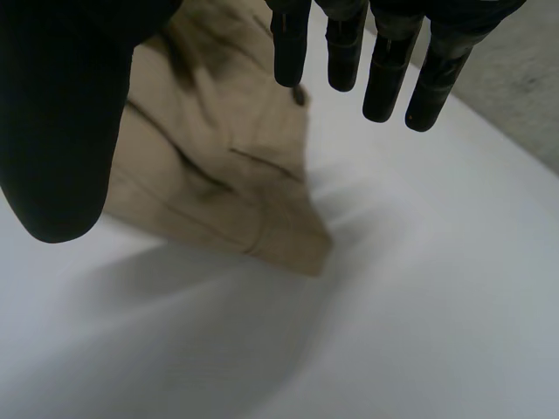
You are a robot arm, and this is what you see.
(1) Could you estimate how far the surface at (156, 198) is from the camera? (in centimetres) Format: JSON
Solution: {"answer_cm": 17.4}
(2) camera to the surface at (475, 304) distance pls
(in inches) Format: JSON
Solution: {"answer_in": 8.7}
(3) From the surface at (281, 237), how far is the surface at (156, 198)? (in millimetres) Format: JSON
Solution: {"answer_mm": 70}
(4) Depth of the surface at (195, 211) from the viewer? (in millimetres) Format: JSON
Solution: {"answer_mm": 180}
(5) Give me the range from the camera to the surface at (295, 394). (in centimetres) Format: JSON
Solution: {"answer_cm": 13.8}
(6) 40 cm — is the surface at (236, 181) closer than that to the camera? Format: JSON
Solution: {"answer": true}
